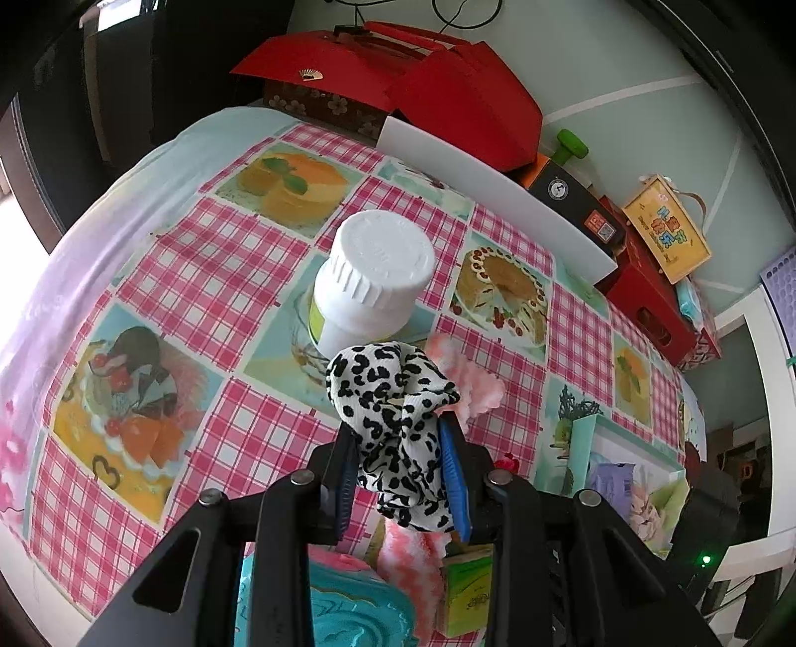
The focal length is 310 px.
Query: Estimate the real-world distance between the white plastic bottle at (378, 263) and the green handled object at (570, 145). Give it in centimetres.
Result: approximately 57.7cm
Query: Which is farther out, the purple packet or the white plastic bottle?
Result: the purple packet
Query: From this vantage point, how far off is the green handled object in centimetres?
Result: approximately 43.1cm
